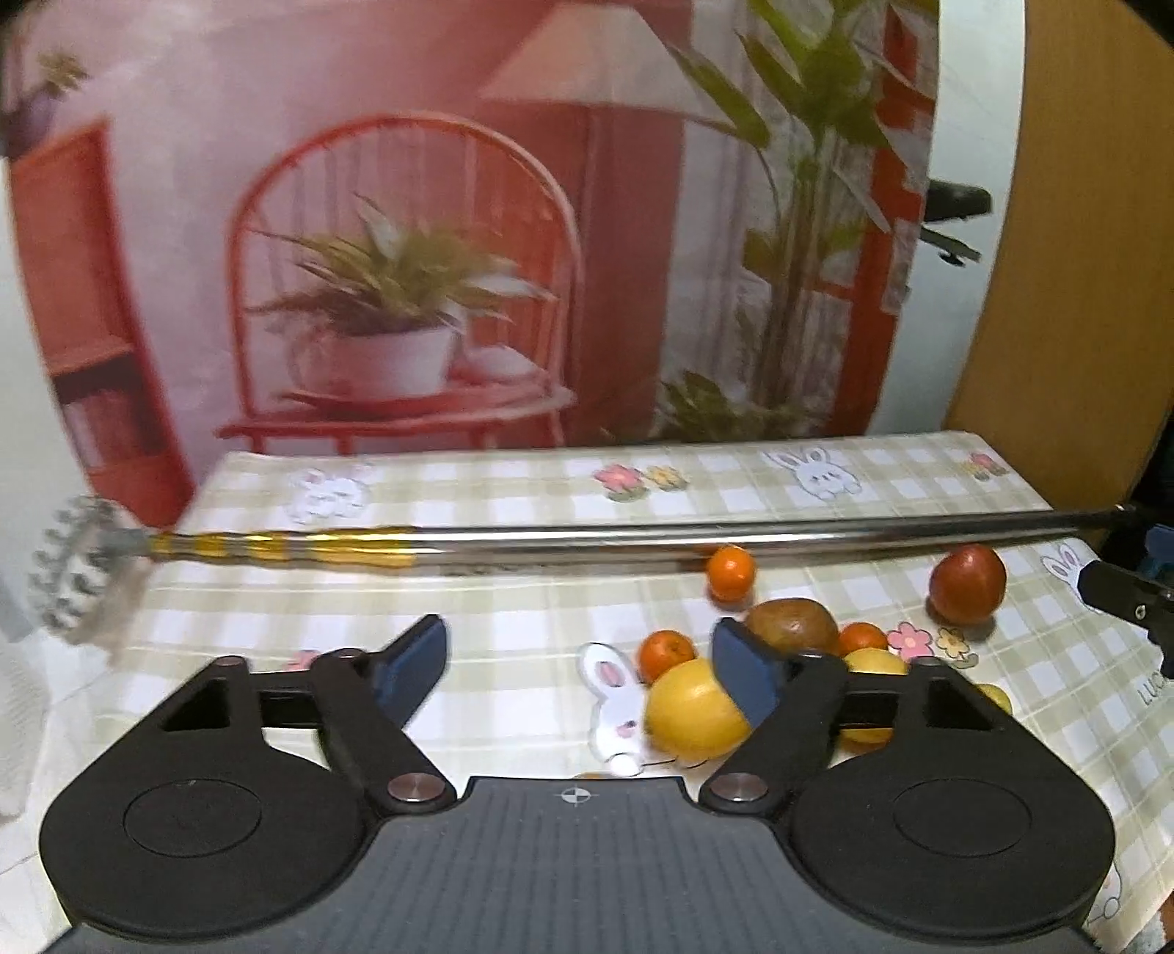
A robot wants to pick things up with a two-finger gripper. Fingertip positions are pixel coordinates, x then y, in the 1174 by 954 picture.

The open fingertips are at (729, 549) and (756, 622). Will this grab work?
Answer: No

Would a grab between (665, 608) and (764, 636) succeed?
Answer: No

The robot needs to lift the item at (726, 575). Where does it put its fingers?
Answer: [[691, 573], [765, 595]]

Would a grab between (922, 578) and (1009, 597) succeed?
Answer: Yes

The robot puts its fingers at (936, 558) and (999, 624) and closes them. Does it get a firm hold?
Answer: Yes

